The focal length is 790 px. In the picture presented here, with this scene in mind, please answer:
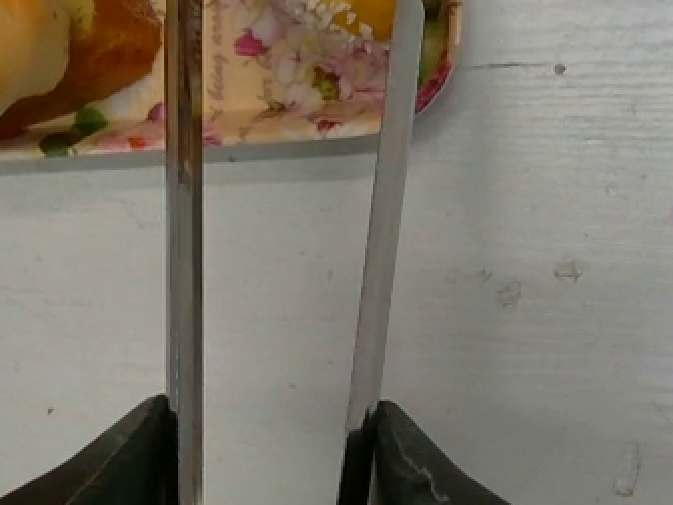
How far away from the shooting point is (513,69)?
198mm

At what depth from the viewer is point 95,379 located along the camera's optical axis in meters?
0.246

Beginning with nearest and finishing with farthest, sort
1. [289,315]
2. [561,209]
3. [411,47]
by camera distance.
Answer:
1. [411,47]
2. [561,209]
3. [289,315]

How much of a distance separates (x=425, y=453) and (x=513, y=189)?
10.1 centimetres

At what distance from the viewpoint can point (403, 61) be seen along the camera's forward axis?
173 millimetres

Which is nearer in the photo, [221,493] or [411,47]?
[411,47]

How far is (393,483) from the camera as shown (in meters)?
0.103

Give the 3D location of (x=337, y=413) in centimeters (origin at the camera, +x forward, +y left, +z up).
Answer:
(21.8, 0.0, -4.6)

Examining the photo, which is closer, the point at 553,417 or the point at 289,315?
the point at 553,417

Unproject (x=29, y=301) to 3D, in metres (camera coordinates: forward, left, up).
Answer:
(0.254, 0.101, -0.016)

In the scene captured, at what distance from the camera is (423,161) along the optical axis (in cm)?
20.6

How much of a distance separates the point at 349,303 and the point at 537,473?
2.62 inches

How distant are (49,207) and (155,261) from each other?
0.140 feet

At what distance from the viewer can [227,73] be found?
0.221 metres

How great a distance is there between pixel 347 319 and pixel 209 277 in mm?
44

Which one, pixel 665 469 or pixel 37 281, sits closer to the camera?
pixel 665 469

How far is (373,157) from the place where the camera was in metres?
0.211

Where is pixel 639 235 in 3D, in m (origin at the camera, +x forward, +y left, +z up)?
(0.189, -0.072, 0.004)

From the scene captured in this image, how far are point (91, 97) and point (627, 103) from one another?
0.479ft

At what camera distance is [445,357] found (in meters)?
0.207

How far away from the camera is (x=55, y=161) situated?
0.810 ft

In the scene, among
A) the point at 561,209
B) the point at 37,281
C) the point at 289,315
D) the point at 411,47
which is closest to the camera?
the point at 411,47

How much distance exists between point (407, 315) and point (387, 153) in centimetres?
5.2
